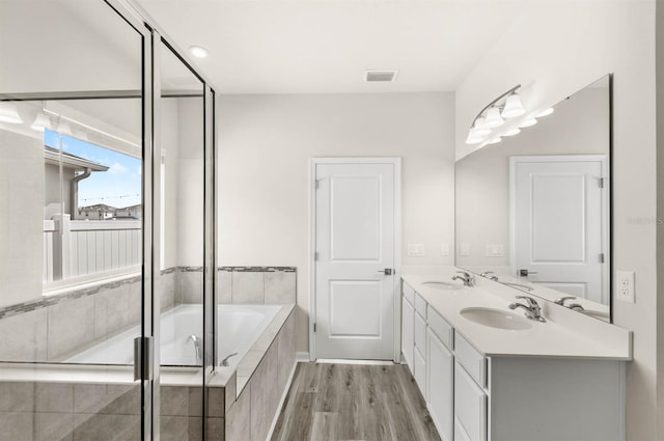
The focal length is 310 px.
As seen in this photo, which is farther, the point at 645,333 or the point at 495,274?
the point at 495,274

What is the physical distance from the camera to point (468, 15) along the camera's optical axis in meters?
1.95

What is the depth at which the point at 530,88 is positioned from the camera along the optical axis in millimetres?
1892

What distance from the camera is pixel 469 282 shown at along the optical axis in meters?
2.69

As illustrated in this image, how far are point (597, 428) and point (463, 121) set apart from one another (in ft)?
7.92

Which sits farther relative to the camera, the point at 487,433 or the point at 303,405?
the point at 303,405

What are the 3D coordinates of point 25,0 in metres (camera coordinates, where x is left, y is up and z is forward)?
(0.70, 0.50, 0.71)

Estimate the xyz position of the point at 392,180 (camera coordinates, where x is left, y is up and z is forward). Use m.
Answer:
(-0.60, 0.40, 3.10)

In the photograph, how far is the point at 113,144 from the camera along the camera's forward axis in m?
0.94

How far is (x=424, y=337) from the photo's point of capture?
226 centimetres

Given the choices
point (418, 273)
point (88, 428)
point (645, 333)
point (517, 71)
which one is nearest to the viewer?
point (88, 428)

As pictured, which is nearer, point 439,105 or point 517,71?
point 517,71

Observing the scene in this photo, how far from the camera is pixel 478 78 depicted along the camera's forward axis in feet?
8.35

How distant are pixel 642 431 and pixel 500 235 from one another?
1.23m

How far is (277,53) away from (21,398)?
7.92 feet

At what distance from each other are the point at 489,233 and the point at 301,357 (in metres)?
2.10

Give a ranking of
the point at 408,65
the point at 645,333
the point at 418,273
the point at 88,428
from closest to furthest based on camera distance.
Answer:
the point at 88,428 → the point at 645,333 → the point at 408,65 → the point at 418,273

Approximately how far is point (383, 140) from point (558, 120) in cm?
165

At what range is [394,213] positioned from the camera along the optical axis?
3.09 m

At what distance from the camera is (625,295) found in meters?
1.25

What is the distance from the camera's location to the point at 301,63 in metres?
2.56

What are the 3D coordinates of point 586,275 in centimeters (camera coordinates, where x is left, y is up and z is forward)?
(-120, -26, 147)

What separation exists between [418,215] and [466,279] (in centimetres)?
75
